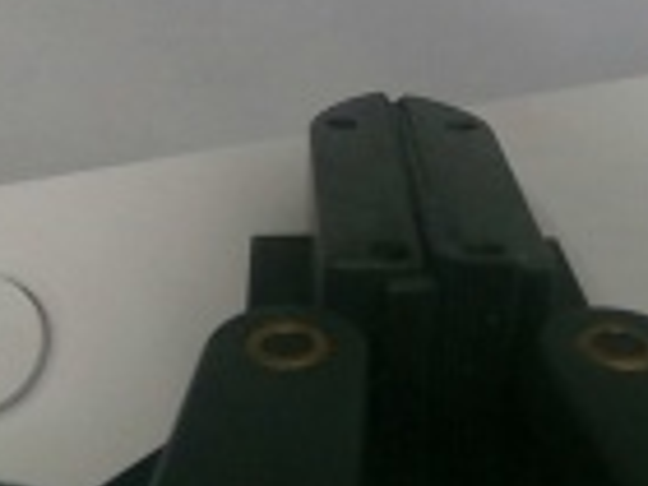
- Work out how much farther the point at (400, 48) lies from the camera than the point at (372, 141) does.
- 6 cm.
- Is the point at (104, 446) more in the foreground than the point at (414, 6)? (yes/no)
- Yes.
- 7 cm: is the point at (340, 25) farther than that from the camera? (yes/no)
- Yes.
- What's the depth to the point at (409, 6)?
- 15 cm.
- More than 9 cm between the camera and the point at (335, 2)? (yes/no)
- Yes.
